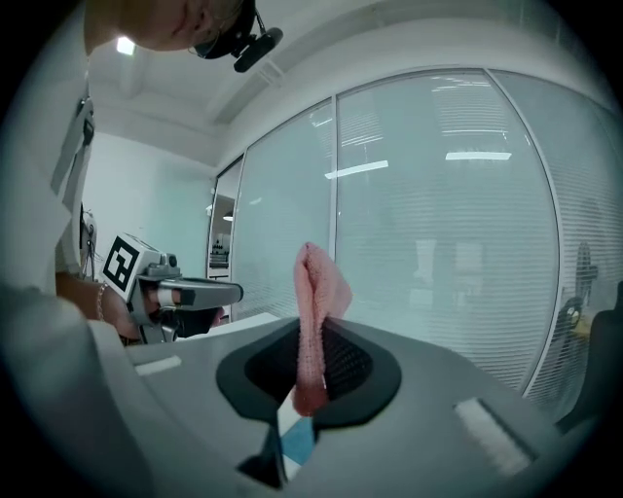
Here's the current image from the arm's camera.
[request] Is it more than 3 m from the camera to the spot at pixel (180, 226)? Yes or no?
[reply] No
[request] Which is farther away in this picture, the spot at pixel (333, 158) or the spot at pixel (202, 250)? Answer in a sentence.
[reply] Between the spot at pixel (333, 158) and the spot at pixel (202, 250), the more distant from the lens is the spot at pixel (202, 250).
[request] The spot at pixel (194, 316) nearer to the lens than the spot at pixel (214, 175)? Yes or no?
[reply] Yes
[request] Compare the spot at pixel (271, 136) with the spot at pixel (216, 161): which one is closer to the camera? Answer in a sentence.
[reply] The nearer to the camera, of the spot at pixel (271, 136) and the spot at pixel (216, 161), is the spot at pixel (271, 136).
[request] Estimate how far the spot at pixel (333, 158) lies from the spot at pixel (202, 250) in the physical scene. Answer in a sentence.
[reply] distance from the spot at pixel (202, 250) to the spot at pixel (333, 158) is roughly 2.17 m
